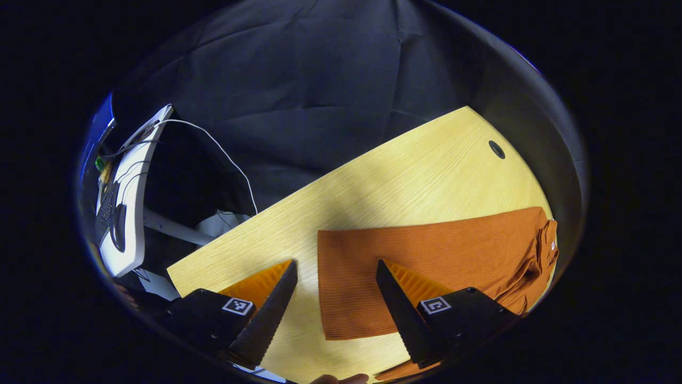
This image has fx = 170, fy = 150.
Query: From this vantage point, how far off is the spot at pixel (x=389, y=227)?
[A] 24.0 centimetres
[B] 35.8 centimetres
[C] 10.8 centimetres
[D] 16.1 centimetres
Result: [D] 16.1 centimetres
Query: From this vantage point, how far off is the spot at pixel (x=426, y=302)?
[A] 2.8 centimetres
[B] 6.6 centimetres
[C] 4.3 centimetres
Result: [B] 6.6 centimetres
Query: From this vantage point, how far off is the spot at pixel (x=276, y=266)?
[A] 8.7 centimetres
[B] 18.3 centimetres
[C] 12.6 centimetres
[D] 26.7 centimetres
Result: [C] 12.6 centimetres
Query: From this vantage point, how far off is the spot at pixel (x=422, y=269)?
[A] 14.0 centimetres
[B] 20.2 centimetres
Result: [A] 14.0 centimetres
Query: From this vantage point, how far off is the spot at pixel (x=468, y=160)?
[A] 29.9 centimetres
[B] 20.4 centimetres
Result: [B] 20.4 centimetres
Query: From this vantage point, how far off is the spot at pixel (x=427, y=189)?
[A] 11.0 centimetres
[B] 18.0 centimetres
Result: [B] 18.0 centimetres
